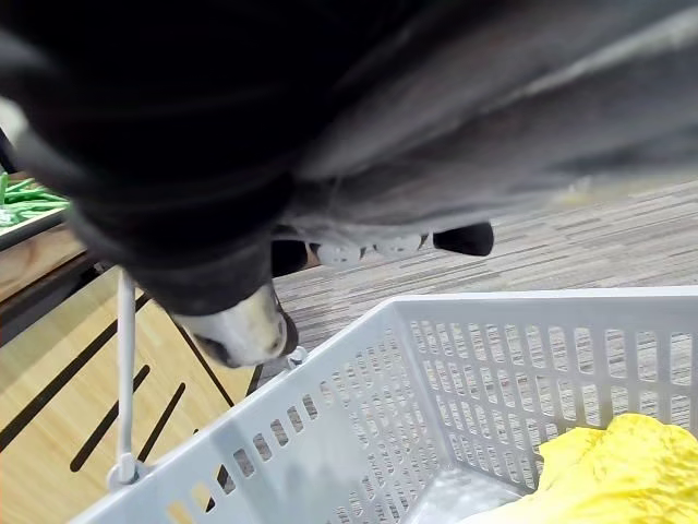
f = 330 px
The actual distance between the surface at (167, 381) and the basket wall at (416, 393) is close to 62.8 cm.
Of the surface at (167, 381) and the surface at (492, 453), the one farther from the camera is the surface at (167, 381).
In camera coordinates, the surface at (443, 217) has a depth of 6.5 cm.
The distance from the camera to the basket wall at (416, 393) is 32.7 cm.
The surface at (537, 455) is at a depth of 27.8 cm.
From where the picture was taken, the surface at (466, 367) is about 30.0 cm away.
